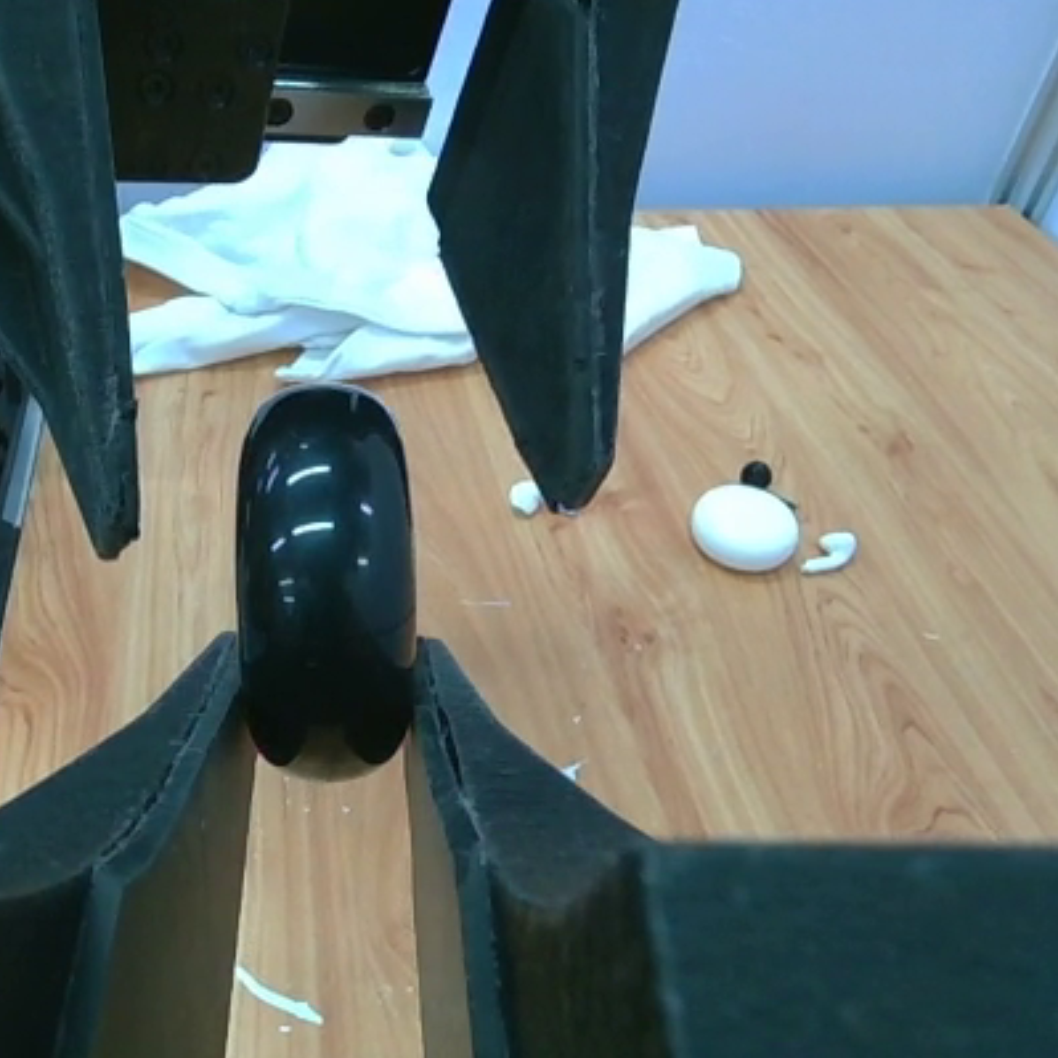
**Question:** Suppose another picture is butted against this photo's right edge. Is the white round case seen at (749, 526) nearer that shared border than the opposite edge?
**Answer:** Yes

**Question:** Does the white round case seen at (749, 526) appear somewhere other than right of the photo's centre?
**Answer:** No

